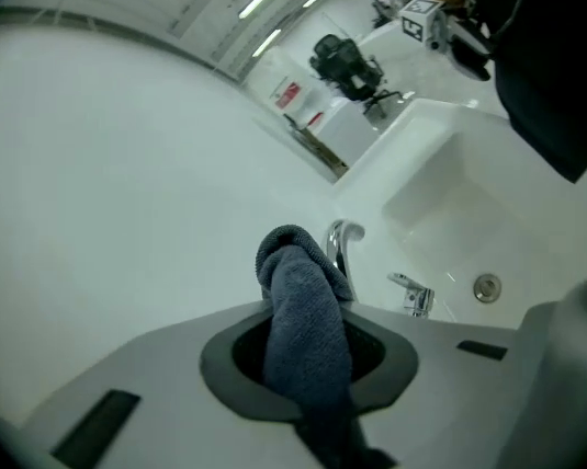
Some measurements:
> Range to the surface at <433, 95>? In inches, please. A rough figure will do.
roughly 43in
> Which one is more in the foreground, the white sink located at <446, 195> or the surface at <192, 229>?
the surface at <192, 229>
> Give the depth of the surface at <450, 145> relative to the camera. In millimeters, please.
roughly 293mm
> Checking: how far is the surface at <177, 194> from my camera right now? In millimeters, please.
roughly 185mm
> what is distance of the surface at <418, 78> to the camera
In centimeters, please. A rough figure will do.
roughly 126cm
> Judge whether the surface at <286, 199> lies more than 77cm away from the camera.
nope
